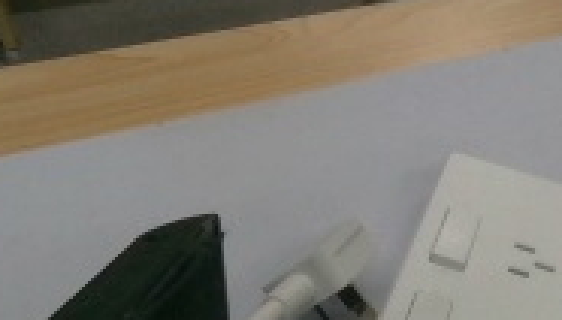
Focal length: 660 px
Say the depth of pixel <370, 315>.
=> Approximately 24.2 centimetres.
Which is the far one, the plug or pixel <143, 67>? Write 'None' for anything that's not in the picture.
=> Pixel <143, 67> is deeper.
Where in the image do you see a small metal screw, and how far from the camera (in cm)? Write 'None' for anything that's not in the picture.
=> None
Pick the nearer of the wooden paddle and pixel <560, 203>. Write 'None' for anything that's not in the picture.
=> None
